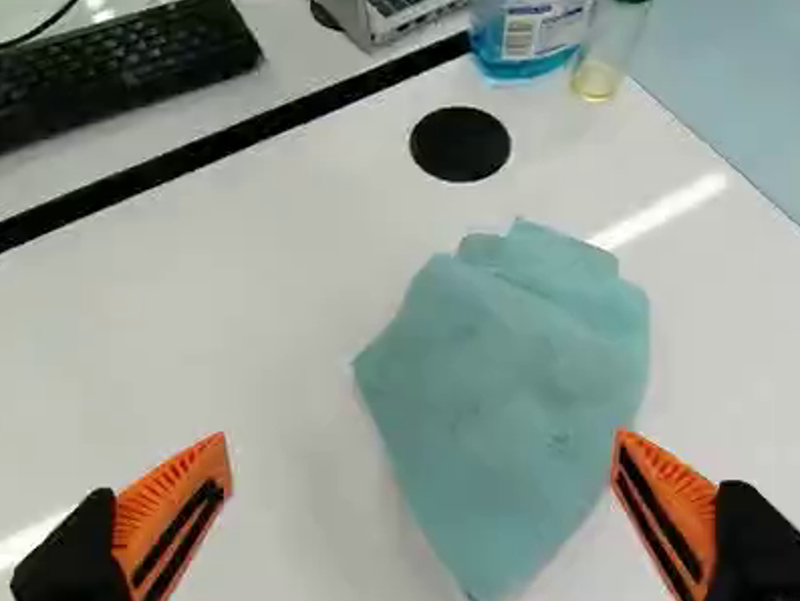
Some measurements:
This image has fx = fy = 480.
Which would hide a smaller part of the camera image when carried close to the lens, the green towel at (506, 382) or the black round cap at (460, 142)?
Answer:
the black round cap
Placing ten identical items end to end, which would make the longer row: ten of the green towel at (506, 382) or the black round cap at (460, 142)?
Answer:
the green towel
Suppose the image were accidentally flipped left-to-right. On which side of centre would the keyboard at (9, 99) then be, left or right?
Answer:
right
